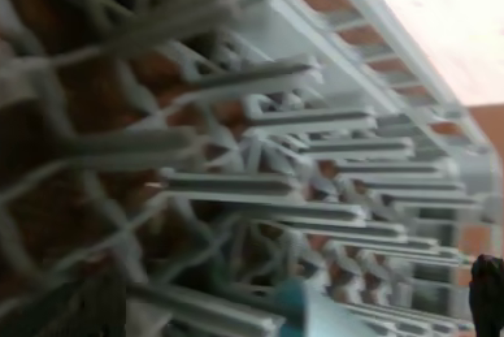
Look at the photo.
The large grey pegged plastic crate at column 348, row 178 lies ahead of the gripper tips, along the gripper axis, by 23.3 cm.
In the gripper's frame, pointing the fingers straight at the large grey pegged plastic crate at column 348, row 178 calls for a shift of 4.8 cm right and 10.3 cm down.
